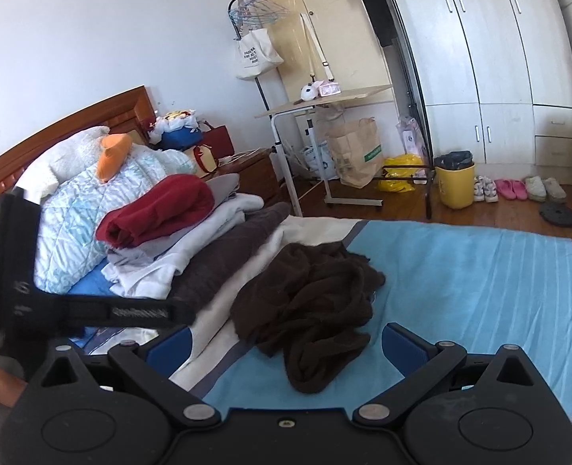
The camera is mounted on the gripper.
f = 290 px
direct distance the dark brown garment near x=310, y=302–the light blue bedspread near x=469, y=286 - 0.266 metres
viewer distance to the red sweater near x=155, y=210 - 0.483 metres
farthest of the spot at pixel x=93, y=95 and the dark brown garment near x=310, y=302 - the spot at pixel x=93, y=95
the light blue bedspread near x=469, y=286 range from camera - 0.415 metres
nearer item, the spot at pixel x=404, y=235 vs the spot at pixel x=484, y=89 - the spot at pixel x=404, y=235
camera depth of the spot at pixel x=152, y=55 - 1.277 metres
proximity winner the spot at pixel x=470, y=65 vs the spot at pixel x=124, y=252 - the spot at pixel x=124, y=252
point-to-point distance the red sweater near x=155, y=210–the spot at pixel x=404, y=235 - 0.502 metres
